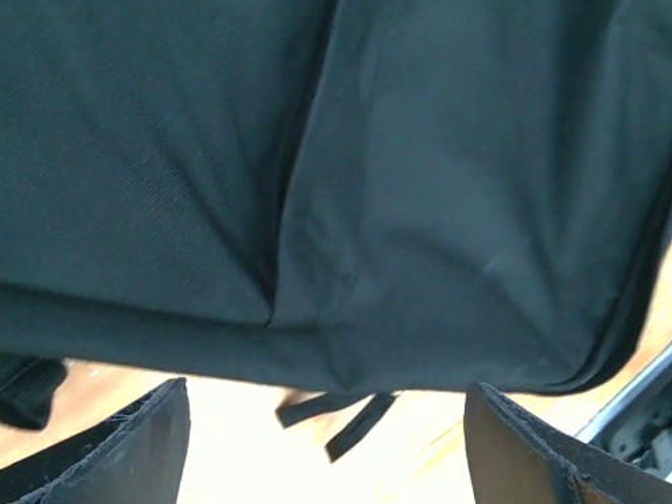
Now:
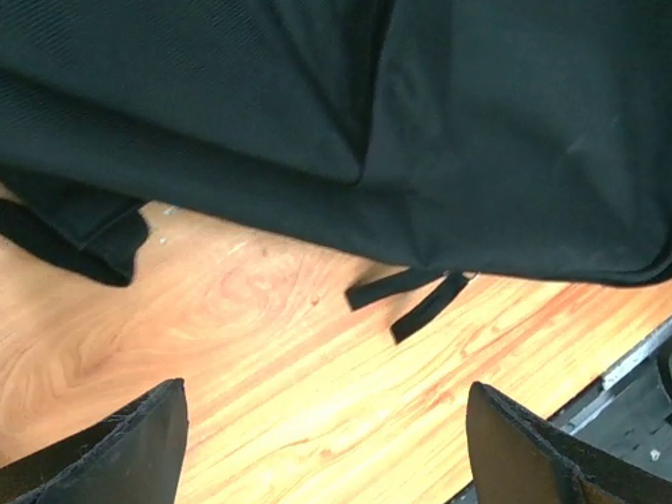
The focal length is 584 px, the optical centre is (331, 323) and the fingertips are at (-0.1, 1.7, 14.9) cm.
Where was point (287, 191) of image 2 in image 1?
[204, 335]
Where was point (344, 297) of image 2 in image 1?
[274, 415]
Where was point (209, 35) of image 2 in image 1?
[118, 201]
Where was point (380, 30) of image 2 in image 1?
[284, 182]
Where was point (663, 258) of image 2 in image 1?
[589, 366]
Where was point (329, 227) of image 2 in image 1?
[244, 363]
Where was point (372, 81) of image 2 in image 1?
[277, 230]
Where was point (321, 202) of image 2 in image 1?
[233, 343]
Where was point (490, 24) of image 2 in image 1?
[402, 160]
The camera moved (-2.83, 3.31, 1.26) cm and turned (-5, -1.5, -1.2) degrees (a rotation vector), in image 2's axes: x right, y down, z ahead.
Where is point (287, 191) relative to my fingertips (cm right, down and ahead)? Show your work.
Same point in image 1: (204, 335)
Lens distortion: small
With the camera's turn undone = (204, 335) rotated by (5, 1.5, 1.2) degrees = (220, 282)
Disparity in y = 282 - 191 = 91 px
Pixels from centre = 282 - 323 = -41 px
Depth = (focal length * move down - pixels from centre * move ahead) / disparity = (584 * 3.31 - (-41) * 1.26) / 91 = (1933.04 - (-51.66)) / 91 = 1984.7 / 91 = 21.8 cm
Right of the camera = (x - centre x) * depth / focal length = (287 - 331) * 21.8 / 584 = -1.6 cm
Down from the camera = (y - centre y) * depth / focal length = (191 - 323) * 21.8 / 584 = -4.9 cm
Offset = (right, down, depth) - fingertips = (-1.6, -4.9, 21.8) - (-0.1, 1.7, 14.9) = (-1.5, -6.6, 6.9) cm
Between the fingers? no
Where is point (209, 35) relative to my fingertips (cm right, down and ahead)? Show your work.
Same point in image 1: (118, 201)
Lens distortion: small
With the camera's turn undone = (118, 201) rotated by (5, 1.5, 1.2) degrees = (134, 144)
Disparity in y = 144 - 35 = 109 px
Pixels from centre = 144 - 323 = -179 px
Depth = (focal length * move down - pixels from centre * move ahead) / disparity = (584 * 3.31 - (-179) * 1.26) / 109 = (1933.04 - (-225.54)) / 109 = 2158.58 / 109 = 19.8 cm
Right of the camera = (x - centre x) * depth / focal length = (209 - 331) * 19.8 / 584 = -4.1 cm
Down from the camera = (y - centre y) * depth / focal length = (35 - 323) * 19.8 / 584 = -9.8 cm
Offset = (right, down, depth) - fingertips = (-4.1, -9.8, 19.8) - (-0.1, 1.7, 14.9) = (-4.0, -11.5, 4.9) cm
Between the fingers? no
